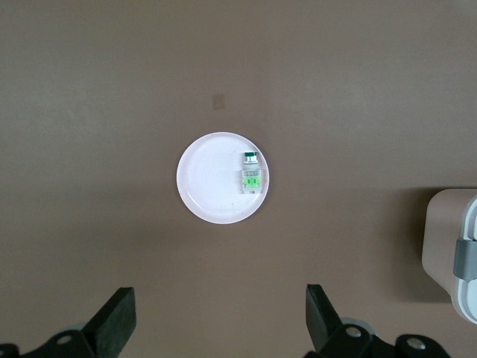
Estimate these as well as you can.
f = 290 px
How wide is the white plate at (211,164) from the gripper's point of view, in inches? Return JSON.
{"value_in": 7.3}
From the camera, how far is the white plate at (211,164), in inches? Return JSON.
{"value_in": 23.1}
